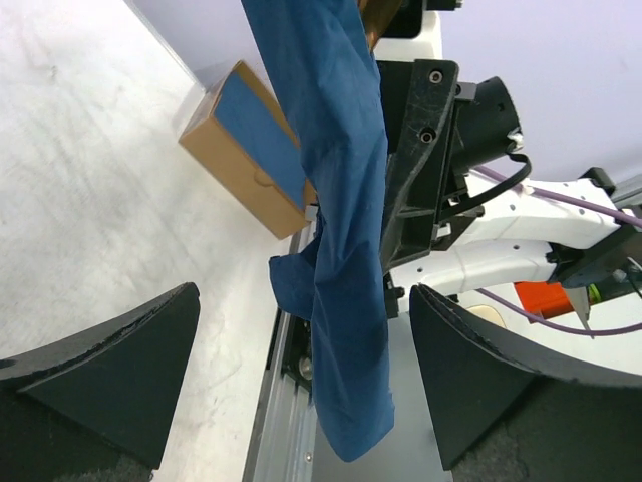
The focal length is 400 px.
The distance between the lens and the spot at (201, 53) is 64.4 centimeters.
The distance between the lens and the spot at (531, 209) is 38.2 centimeters.
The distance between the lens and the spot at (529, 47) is 58.8 centimeters.
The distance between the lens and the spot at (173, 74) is 55.7 centimeters.
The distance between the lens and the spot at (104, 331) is 9.5 centimeters.
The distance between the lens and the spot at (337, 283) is 12.8 centimeters.
